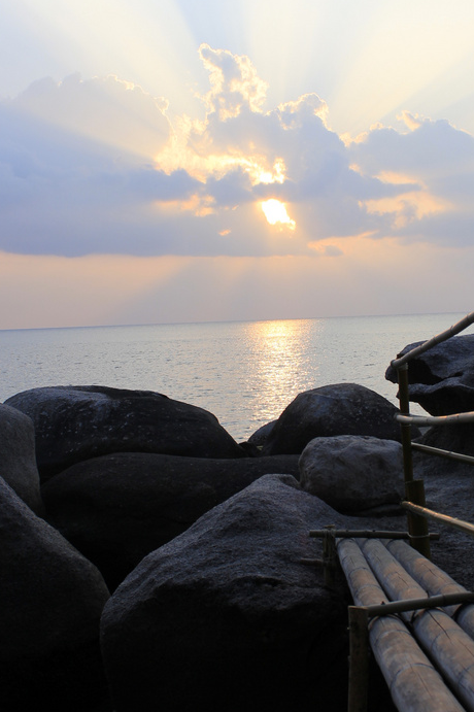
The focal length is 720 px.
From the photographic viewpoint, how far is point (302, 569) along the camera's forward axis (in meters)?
3.29

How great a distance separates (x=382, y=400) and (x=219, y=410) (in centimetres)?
1591

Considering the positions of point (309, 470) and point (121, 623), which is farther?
point (309, 470)

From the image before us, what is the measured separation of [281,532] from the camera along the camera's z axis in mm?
3586

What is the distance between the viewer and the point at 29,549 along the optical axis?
5.21m

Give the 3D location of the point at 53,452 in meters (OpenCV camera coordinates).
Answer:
(-2.35, 1.25, 9.40)

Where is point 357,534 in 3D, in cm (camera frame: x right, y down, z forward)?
(60, 89, 354)

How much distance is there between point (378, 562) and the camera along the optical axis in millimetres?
3133

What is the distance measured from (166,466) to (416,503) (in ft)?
14.9

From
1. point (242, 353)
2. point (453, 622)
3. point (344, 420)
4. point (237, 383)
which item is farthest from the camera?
point (242, 353)

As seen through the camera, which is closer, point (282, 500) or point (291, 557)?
point (291, 557)

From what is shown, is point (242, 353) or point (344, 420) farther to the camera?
point (242, 353)

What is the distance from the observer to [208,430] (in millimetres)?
9957

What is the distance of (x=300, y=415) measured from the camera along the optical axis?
967 cm

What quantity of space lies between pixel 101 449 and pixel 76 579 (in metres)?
4.24

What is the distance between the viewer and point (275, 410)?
24.8 meters

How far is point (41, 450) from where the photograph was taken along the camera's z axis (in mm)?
9410

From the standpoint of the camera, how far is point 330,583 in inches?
124

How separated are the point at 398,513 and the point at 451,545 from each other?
0.67 metres

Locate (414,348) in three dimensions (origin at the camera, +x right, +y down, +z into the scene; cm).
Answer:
(94, -4, 372)

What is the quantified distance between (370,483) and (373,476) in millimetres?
53

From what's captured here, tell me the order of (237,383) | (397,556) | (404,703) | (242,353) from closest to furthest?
1. (404,703)
2. (397,556)
3. (237,383)
4. (242,353)

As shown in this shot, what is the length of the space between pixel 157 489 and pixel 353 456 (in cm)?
334
